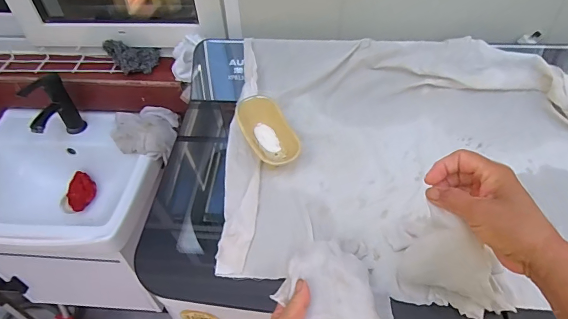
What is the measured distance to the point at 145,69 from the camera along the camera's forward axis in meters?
0.913

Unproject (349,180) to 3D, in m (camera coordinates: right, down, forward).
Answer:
(0.105, 0.035, 0.625)

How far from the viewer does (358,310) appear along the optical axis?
1.309ft

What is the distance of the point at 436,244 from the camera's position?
1.365ft

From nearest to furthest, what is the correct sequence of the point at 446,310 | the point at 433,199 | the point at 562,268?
the point at 562,268 → the point at 433,199 → the point at 446,310

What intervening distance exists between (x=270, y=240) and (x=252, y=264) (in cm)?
4.4

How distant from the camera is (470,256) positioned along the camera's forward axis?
40.3cm

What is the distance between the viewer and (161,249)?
583mm

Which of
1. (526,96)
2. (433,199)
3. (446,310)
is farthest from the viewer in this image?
(526,96)

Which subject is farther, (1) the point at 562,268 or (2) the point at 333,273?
(2) the point at 333,273

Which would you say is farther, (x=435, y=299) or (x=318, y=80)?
(x=318, y=80)

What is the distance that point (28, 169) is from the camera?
37.89 inches

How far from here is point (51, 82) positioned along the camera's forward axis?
2.829ft

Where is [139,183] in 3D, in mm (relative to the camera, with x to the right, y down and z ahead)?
(-325, 54, 869)

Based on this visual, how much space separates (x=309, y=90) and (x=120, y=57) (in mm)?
464

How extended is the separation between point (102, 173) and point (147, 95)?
23.9 centimetres

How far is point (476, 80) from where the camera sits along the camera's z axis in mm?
723

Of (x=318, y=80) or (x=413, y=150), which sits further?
(x=318, y=80)

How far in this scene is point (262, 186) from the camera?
2.013ft

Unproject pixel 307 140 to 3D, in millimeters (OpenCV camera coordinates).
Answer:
(41, -33, 679)

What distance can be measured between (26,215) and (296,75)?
2.391 ft

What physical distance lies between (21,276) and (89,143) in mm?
420

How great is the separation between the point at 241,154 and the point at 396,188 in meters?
0.263
